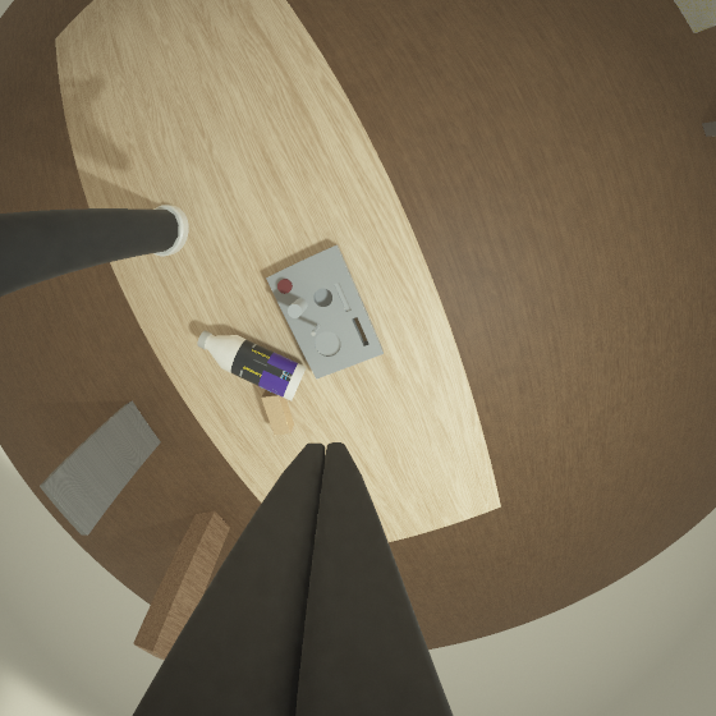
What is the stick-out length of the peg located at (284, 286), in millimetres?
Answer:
6
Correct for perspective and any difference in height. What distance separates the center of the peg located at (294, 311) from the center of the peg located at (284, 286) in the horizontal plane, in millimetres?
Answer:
38
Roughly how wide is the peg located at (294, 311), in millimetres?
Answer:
21
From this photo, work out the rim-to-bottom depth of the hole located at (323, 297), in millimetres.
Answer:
14
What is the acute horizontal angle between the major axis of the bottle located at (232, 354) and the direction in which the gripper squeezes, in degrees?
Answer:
26
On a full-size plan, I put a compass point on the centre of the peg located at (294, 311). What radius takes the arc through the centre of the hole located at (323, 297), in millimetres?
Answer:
37
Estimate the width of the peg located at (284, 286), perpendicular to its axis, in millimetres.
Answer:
22
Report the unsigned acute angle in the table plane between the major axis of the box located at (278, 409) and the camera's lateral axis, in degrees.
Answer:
81
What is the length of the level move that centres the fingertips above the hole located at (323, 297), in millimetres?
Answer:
60
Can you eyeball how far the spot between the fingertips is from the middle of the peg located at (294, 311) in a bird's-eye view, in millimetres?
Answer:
97
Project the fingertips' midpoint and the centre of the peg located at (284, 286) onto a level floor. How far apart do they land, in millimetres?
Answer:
114
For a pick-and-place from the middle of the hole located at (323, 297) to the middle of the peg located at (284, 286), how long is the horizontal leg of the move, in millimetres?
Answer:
61
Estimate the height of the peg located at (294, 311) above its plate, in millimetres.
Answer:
42
